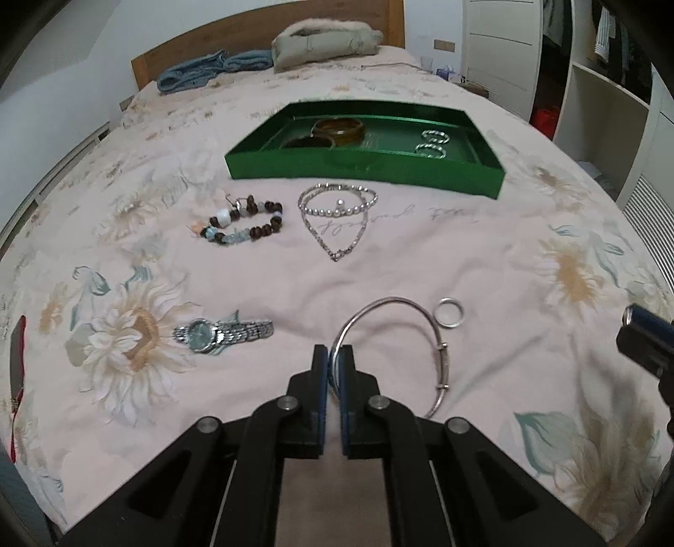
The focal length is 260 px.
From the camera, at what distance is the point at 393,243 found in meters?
0.19

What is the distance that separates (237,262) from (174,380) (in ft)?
0.33

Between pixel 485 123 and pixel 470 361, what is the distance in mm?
457

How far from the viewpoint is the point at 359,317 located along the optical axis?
0.15 metres

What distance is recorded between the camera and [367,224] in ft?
0.66

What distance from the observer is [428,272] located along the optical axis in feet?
0.56

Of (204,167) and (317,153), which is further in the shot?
(204,167)

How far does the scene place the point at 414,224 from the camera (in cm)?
19.5

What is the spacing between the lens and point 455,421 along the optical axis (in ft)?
0.22

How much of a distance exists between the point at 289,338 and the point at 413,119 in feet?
1.29

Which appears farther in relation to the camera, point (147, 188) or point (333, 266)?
point (147, 188)

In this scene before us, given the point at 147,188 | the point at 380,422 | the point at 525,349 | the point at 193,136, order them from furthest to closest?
1. the point at 193,136
2. the point at 147,188
3. the point at 525,349
4. the point at 380,422

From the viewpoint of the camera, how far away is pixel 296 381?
96mm

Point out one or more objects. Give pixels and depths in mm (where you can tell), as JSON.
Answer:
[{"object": "beaded bracelet", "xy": [244, 223]}, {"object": "green tray", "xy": [362, 166], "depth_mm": 231}, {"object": "thin silver bangle", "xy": [440, 349]}, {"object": "plain silver ring", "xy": [450, 312]}, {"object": "silver watch", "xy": [223, 333], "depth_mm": 157}, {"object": "pearl bracelet", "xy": [337, 202]}]

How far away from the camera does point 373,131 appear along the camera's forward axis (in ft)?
1.07

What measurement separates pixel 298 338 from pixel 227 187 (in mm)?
202

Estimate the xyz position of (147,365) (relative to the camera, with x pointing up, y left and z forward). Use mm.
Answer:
(-57, 130, 139)

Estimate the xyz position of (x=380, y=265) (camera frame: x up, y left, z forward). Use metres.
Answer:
(0.012, -0.033, 0.178)
